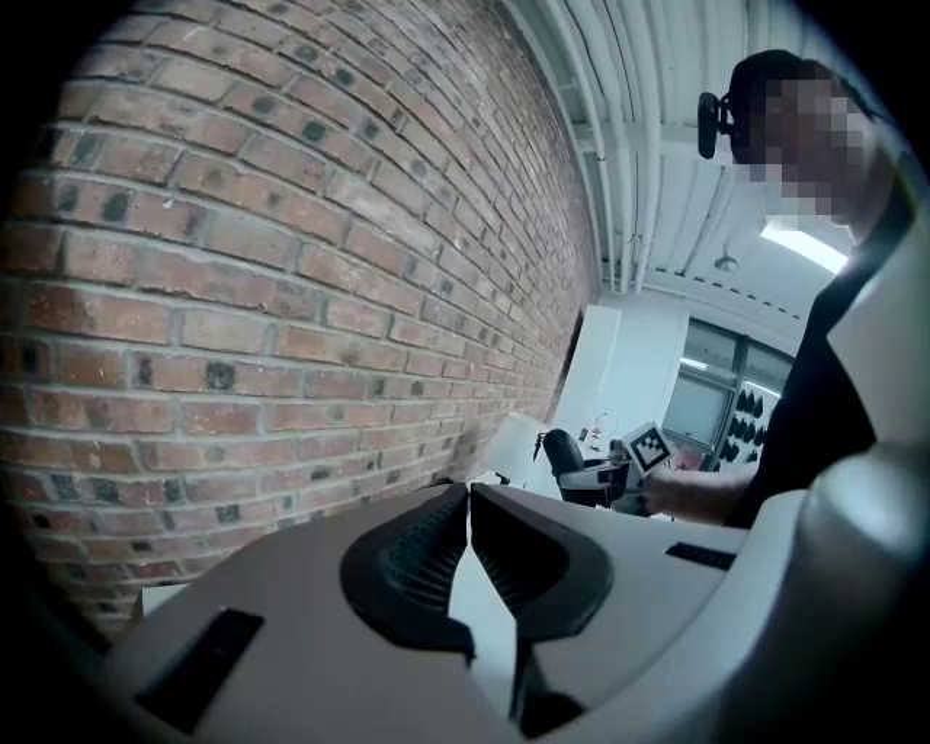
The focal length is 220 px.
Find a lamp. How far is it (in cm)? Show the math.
Position in the image: (509, 451)
Endpoints: (491, 438), (532, 458)
Span in pixels = √((532 − 491)² + (458 − 438)²) = 46 px
Physical span ≈ 14.7 cm
Depth = focal length × physical span ÷ span in pixels = 220 × 14.7 ÷ 46 = 70.3 cm
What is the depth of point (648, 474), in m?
0.255
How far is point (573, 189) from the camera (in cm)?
95.5
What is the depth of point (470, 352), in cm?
62.3
